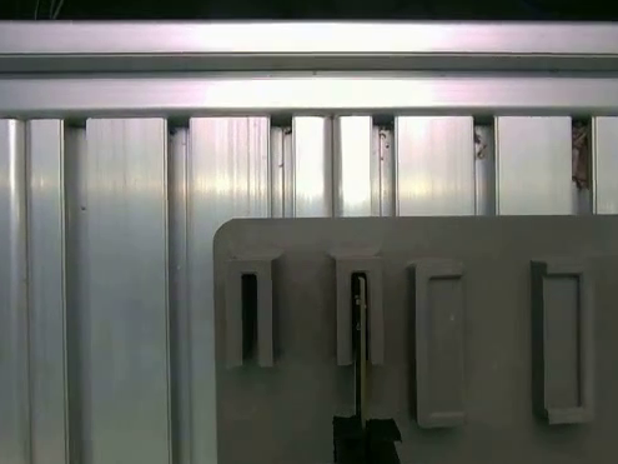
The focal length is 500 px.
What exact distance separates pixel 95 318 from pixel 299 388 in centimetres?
8.3

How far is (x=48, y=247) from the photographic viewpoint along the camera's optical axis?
19.5cm

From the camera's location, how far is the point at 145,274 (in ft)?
0.634

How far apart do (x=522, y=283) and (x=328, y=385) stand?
0.083 m

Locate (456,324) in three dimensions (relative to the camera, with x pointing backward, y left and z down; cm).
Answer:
(-17.4, -5.3, 3.3)

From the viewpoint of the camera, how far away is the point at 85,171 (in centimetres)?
19.8

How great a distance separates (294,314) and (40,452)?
0.370 feet

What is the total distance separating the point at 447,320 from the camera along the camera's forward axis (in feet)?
0.571

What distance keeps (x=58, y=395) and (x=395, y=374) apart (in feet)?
0.427

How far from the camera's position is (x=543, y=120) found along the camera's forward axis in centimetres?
19.3

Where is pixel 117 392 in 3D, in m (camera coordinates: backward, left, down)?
(-0.192, 0.074, 0.062)

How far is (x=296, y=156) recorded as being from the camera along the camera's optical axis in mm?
194

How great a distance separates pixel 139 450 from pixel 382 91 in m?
0.169

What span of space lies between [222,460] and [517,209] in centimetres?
14.9

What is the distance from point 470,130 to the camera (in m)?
0.193

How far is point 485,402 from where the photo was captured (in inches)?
7.17

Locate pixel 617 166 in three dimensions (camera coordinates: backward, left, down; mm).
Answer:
(-192, -124, -26)

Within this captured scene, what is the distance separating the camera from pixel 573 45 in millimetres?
193
